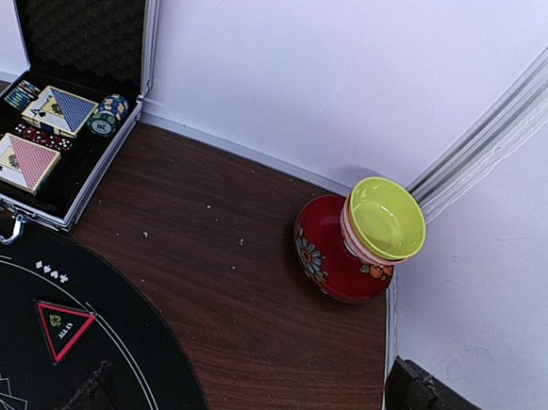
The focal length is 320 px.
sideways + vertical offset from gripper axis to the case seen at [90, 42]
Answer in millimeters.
Go 210 mm left and 156 mm up.
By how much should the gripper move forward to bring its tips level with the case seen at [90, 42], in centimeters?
33.3 cm from the fingertips.
